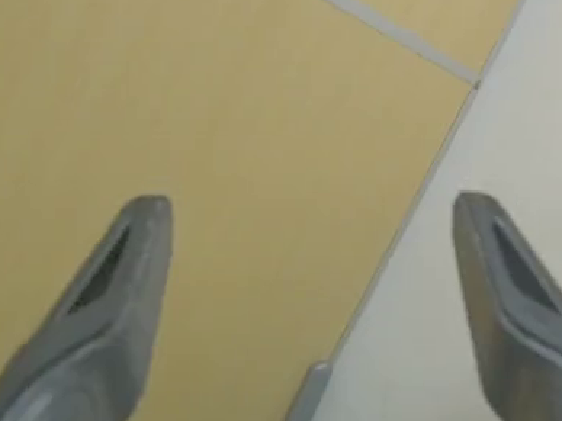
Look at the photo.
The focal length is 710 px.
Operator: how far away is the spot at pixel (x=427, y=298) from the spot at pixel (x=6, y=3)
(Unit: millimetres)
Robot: Approximately 834 mm
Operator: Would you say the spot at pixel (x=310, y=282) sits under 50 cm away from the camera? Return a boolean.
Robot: False
